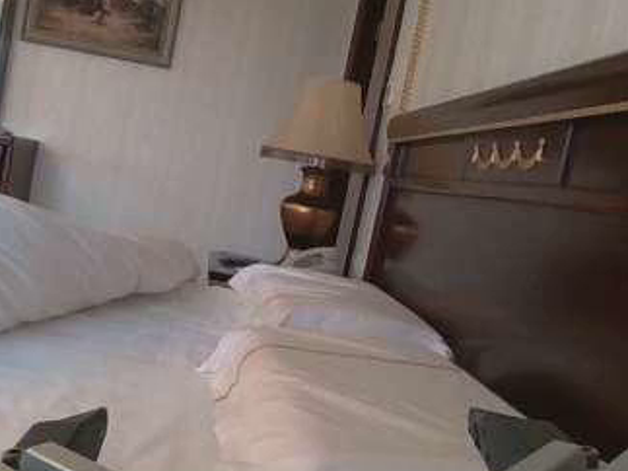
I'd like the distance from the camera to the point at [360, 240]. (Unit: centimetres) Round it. 288 centimetres.
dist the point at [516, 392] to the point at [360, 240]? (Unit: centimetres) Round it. 161 centimetres.
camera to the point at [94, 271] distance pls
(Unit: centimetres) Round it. 147 centimetres.
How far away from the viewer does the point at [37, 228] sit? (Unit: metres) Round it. 1.31 metres.
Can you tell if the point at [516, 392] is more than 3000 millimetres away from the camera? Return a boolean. False
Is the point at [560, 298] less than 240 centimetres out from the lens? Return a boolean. True
